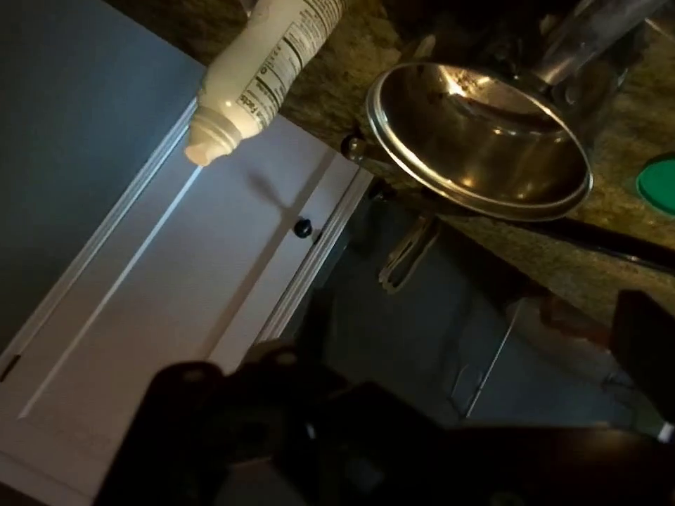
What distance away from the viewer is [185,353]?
6.166 feet

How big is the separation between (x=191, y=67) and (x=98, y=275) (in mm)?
768

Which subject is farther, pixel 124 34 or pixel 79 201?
pixel 79 201

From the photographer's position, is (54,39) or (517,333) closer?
(54,39)

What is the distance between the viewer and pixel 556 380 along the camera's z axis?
7.549 ft

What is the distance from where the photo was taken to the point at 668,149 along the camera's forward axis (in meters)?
0.40

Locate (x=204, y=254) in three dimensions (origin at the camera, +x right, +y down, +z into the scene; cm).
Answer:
(-48.0, 0.4, 191.8)

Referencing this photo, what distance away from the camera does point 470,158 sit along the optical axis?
0.47 m

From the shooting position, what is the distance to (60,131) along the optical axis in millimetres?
1296

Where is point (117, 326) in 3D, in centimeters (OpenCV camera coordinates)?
(-75.2, 25.2, 182.7)

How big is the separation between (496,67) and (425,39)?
7.9cm

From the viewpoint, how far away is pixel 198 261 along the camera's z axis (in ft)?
6.27

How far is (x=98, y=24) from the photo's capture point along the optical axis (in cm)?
115.8

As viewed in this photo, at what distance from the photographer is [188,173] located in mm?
1910

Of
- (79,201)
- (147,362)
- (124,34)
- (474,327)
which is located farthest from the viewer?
(474,327)

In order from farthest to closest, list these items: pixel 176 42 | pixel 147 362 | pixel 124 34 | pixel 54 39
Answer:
1. pixel 147 362
2. pixel 124 34
3. pixel 54 39
4. pixel 176 42

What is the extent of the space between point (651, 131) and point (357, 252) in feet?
5.52

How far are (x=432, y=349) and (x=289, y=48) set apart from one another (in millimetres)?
1922

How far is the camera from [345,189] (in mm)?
2076

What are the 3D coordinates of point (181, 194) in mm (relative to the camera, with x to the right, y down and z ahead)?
(-558, -211, 1898)

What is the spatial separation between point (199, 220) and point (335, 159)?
0.57 meters

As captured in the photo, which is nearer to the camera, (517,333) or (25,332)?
(25,332)

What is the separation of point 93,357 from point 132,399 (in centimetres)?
19.3
